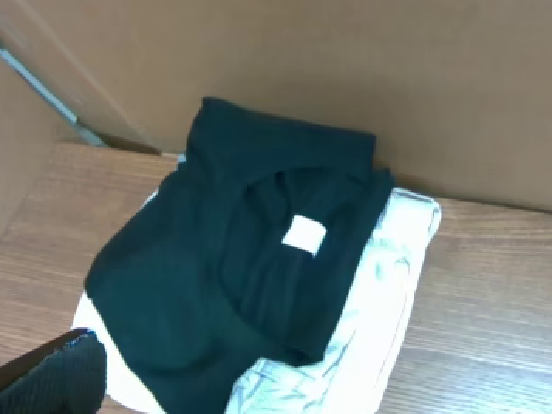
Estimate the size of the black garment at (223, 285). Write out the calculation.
Physical size ~ 26.0 cm
Edge pixels: (151, 391), (331, 129)
Size in the image = sqrt((331 - 151)**2 + (391 - 129)**2) = 318 px
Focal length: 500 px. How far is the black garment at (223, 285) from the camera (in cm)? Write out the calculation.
Distance from the camera = focal length * physical size / size in the image = 500 * 26.0 / 318 = 40.9 cm
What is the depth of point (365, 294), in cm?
41.9
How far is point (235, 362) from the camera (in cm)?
36.1
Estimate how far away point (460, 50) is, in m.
0.34
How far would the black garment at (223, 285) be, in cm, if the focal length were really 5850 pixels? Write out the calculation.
Distance from the camera = focal length * physical size / size in the image = 5850 * 26.0 / 318 = 478.3 cm
